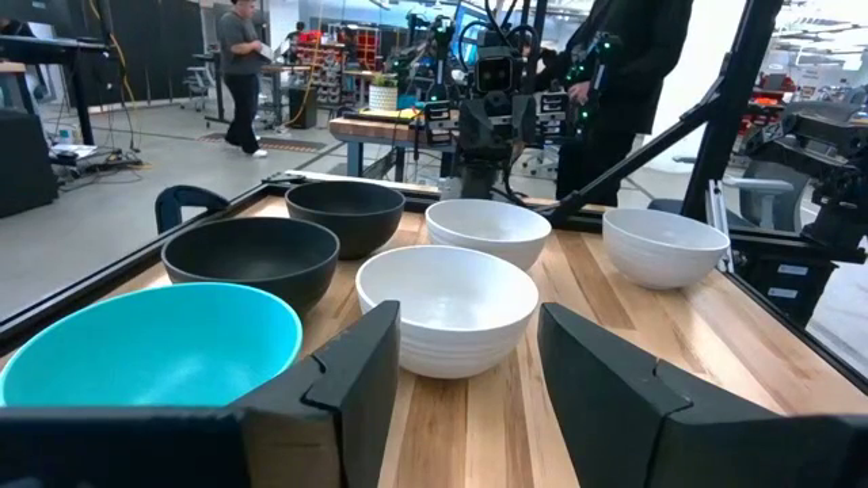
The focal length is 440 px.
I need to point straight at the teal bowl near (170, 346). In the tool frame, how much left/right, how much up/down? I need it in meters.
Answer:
It's 0.205 m to the left and 0.120 m down in the gripper's frame.
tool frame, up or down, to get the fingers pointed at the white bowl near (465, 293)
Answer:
Move down.
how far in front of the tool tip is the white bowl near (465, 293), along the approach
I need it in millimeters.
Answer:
Something like 304 mm.
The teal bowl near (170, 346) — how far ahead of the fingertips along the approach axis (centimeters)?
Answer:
Approx. 17.6 cm.
